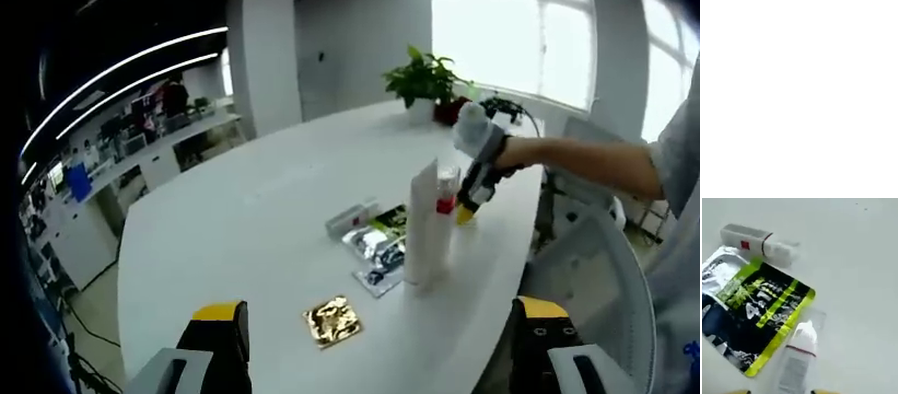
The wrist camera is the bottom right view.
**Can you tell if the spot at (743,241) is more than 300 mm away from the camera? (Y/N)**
N

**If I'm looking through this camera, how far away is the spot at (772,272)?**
185 mm

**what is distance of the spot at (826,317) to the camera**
167 mm

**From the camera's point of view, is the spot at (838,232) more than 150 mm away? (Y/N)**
Y

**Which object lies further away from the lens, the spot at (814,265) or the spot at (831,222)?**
The spot at (831,222)

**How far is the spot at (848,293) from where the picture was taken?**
187 mm

